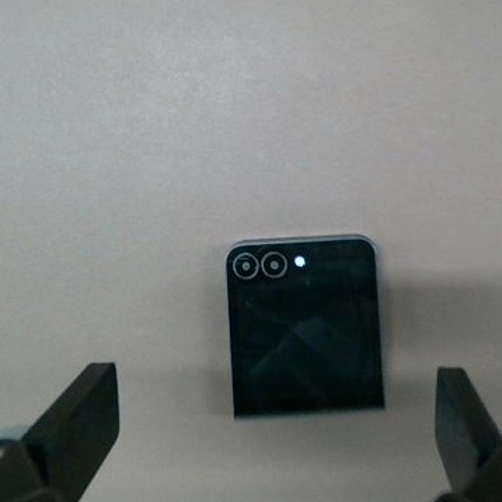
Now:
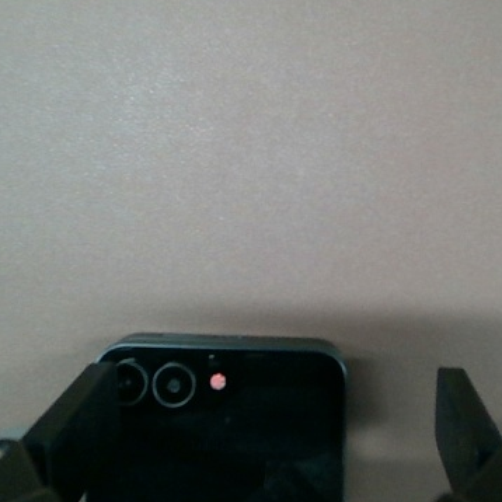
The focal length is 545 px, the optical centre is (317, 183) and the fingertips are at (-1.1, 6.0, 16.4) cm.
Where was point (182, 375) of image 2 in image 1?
[279, 258]
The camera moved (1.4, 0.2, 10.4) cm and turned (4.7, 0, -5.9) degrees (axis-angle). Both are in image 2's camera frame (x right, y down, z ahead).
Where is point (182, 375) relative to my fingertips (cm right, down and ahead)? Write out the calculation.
Match in image 1: (279, 258)
Lens distortion: small
With the camera's turn undone = (279, 258) rotated by (-4.7, 0, 5.9) degrees = (269, 300)
Disparity in x = 269 − 182 = 87 px
Pixels from centre = 269 − 317 = -48 px
Depth = (focal length × move right − pixels from centre × move ahead) / disparity = (545 × 1.4 − (-48) × 10.4) / 87 = (763 − (-499.2)) / 87 = 1262.2 / 87 = 14.5 cm
Right of the camera = (x − centre x) × depth / focal length = (182 − 317) × 14.5 / 545 = -3.6 cm
Down from the camera = (y − centre y) × depth / focal length = (375 − 183) × 14.5 / 545 = 5.1 cm
From the fingertips = (right, down, depth) − fingertips = (-3.6, 5.1, 14.5) − (-1.1, 6.0, 16.4) = (-2.5, -0.9, -1.9) cm
Between the fingers? maybe
